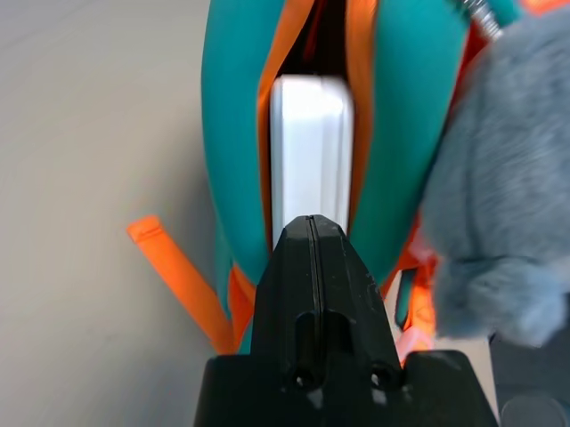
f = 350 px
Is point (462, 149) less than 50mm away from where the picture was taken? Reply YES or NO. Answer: NO
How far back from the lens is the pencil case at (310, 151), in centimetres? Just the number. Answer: 11.4
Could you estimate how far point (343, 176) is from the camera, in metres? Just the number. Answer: 0.117
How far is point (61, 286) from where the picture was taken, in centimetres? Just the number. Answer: 25.4
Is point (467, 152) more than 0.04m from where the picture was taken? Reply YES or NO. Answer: YES
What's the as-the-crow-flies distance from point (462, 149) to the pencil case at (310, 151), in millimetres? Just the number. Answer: 45
